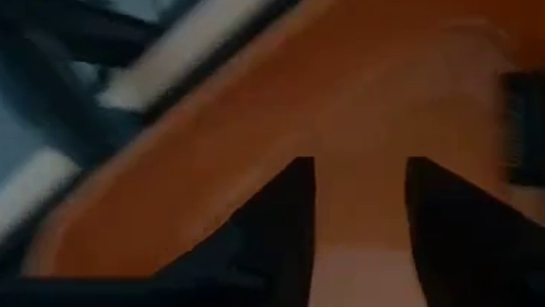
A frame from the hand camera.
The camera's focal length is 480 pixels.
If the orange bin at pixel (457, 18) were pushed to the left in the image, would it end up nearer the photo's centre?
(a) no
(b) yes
b

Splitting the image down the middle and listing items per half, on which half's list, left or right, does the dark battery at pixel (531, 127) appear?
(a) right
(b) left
a

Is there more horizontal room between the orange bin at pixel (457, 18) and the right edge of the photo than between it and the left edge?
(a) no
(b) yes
a

